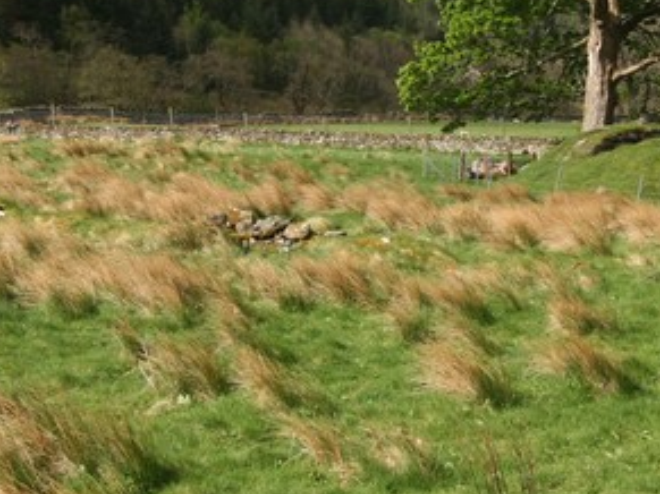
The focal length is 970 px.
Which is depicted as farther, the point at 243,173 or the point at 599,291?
the point at 243,173

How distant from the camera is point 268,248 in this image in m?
13.8

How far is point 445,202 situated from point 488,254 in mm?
3528

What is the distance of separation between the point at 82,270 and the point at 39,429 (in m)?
4.38

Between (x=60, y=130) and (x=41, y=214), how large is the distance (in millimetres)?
31920

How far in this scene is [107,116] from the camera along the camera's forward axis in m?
54.3

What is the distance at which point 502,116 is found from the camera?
2624 centimetres

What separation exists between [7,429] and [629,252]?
9.18 metres

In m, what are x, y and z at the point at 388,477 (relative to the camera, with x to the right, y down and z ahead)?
(0.40, 1.47, 6.52)

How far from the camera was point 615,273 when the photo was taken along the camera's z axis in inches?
482

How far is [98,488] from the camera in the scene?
240 inches

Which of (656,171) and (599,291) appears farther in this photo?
(656,171)

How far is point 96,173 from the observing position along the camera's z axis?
21272 mm

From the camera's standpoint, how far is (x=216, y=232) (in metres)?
14.3

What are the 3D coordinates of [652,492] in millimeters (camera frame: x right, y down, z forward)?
(2080, 1567, 6301)

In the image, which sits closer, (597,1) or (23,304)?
(23,304)

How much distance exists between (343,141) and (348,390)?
122 ft

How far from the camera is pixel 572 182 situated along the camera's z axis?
21098mm

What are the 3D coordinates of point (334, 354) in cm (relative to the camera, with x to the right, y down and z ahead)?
(6, 96, 915)

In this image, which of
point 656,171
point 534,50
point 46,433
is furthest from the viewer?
point 534,50

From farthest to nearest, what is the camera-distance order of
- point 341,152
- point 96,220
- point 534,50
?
point 341,152 > point 534,50 > point 96,220

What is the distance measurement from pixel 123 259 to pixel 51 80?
71.6m

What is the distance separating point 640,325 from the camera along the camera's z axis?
9851 millimetres
